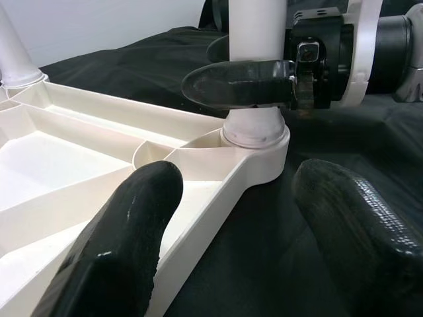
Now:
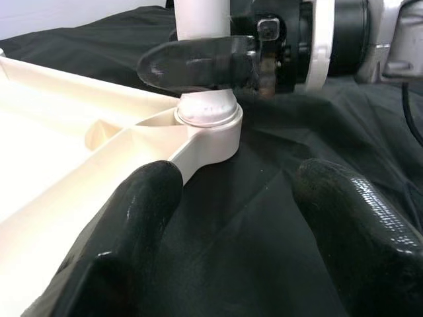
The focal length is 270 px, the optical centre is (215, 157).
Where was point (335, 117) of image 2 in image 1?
[389, 140]
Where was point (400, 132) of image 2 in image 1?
out of view
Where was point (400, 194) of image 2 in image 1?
out of view
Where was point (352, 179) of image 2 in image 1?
on the gripper
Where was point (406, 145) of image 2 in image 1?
out of view
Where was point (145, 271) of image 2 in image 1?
on the gripper
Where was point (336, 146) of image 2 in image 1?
[395, 172]
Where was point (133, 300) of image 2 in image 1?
on the gripper
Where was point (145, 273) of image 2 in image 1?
on the gripper
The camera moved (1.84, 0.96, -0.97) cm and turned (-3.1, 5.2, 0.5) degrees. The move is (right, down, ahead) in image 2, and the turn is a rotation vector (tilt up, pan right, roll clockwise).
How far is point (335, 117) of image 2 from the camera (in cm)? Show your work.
Match in image 1: (389, 140)
Lens distortion: small
Without the rotation = (389, 140) rotated by (3.1, -5.2, -0.5) degrees = (357, 125)
Shift in x = 357 − 335 = 22 px
Pixels from centre = 357 − 215 = 142 px
Depth = (focal length × move right − pixels from centre × move ahead) / shift = (270 × 1.84 − 142 × (-0.97)) / 22 = (496.8 − (-137.74)) / 22 = 634.54 / 22 = 28.8 cm
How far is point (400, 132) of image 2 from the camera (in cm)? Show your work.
Match in image 1: out of view, so can't triangulate
Depth ≈ 26.4 cm
